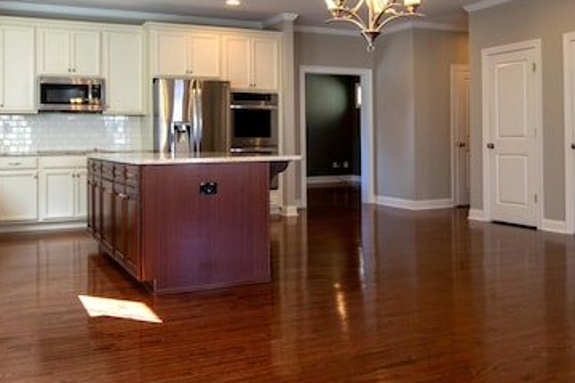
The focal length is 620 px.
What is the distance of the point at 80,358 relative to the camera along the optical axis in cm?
299

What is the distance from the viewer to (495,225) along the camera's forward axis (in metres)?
6.96

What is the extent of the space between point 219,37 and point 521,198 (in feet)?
13.2

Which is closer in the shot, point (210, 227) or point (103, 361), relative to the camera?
point (103, 361)

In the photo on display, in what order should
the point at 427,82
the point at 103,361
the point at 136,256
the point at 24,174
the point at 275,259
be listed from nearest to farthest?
the point at 103,361
the point at 136,256
the point at 275,259
the point at 24,174
the point at 427,82

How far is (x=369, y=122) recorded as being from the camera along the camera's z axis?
30.1 ft

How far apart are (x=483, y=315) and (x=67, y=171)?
493cm

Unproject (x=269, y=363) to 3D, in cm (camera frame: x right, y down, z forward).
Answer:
(-8, 77, 289)

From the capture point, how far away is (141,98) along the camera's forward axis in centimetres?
739

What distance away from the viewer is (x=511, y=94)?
6.85 m

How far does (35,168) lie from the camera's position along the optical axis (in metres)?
6.75

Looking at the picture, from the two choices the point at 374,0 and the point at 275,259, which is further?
the point at 275,259

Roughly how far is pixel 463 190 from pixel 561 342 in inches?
234

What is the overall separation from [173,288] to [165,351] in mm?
1149

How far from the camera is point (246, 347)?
3.11m

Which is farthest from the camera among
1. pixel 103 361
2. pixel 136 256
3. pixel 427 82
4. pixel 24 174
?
pixel 427 82

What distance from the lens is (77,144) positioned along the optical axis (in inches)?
291

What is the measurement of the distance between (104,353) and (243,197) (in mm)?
1559

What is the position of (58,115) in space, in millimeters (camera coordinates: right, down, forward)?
(-2680, -898, 7287)

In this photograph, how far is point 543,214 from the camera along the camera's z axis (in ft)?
21.6

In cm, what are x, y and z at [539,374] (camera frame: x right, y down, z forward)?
(107, 77, 271)

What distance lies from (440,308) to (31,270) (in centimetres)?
310

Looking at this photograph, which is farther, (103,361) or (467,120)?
(467,120)
